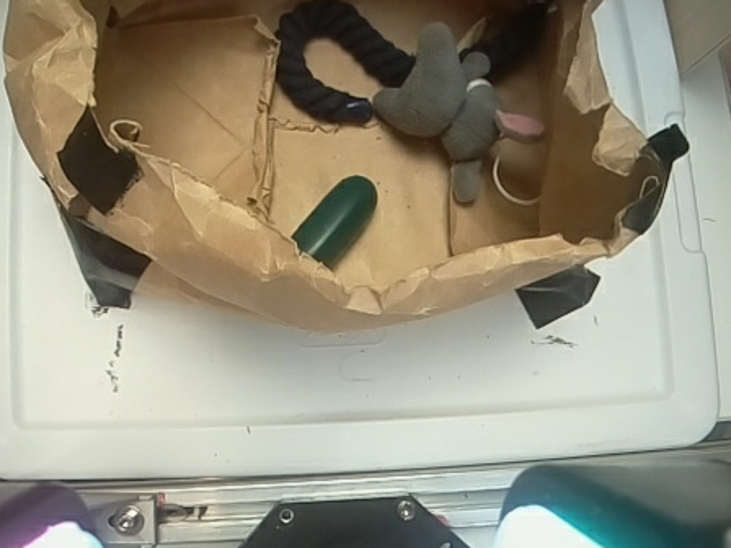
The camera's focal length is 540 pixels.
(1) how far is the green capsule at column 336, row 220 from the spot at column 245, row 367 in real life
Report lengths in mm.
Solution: around 90 mm
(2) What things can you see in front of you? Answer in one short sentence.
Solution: I see a brown paper bag on a white plastic surface, holding a dark rope, a grey plush toy and a smooth green object.
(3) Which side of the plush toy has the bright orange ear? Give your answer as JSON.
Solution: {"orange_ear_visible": false, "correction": "The plush toy is grey with a pink part, and no bright orange ear is visible."}
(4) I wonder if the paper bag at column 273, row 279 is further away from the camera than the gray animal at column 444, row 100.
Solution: no
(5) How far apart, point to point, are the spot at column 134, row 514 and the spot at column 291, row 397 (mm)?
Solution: around 101 mm
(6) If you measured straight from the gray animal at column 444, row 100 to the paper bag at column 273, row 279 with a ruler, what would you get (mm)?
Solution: around 157 mm
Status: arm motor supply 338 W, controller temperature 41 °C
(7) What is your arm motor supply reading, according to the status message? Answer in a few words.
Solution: It reads 338 W.
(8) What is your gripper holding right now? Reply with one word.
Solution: Nothing
